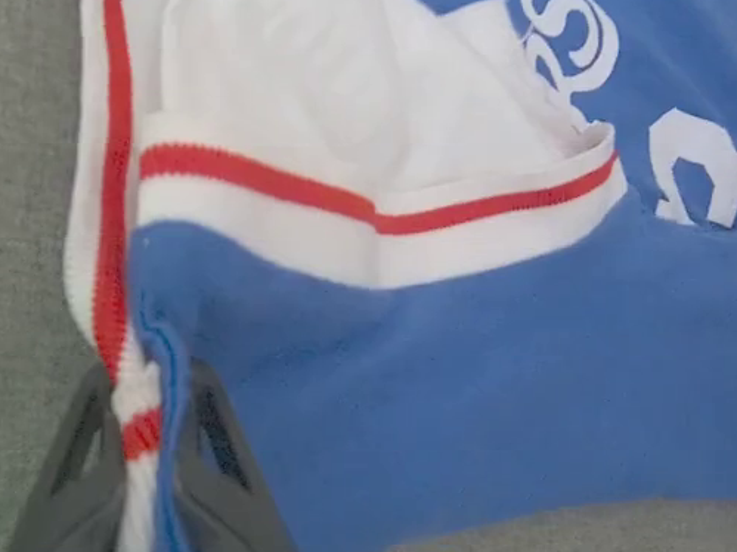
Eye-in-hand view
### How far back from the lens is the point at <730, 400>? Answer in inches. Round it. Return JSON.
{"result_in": 10}

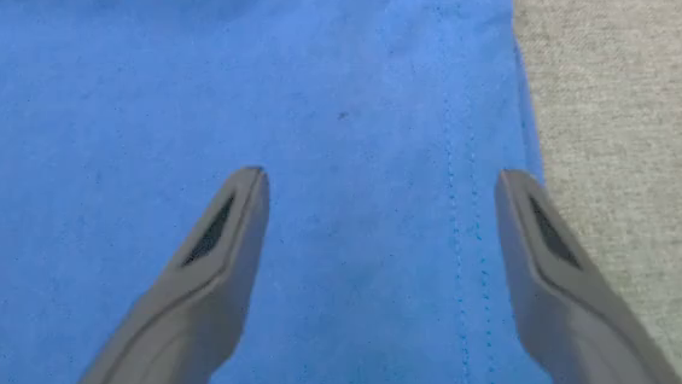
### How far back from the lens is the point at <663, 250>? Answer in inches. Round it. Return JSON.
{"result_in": 5}

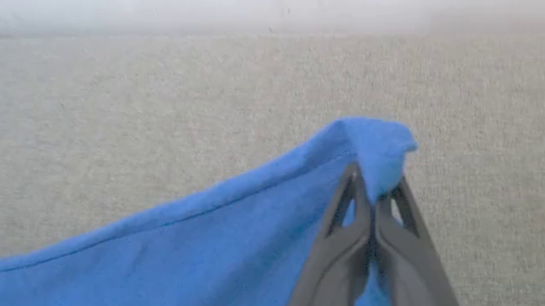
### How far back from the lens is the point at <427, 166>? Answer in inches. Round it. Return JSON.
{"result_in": 9}

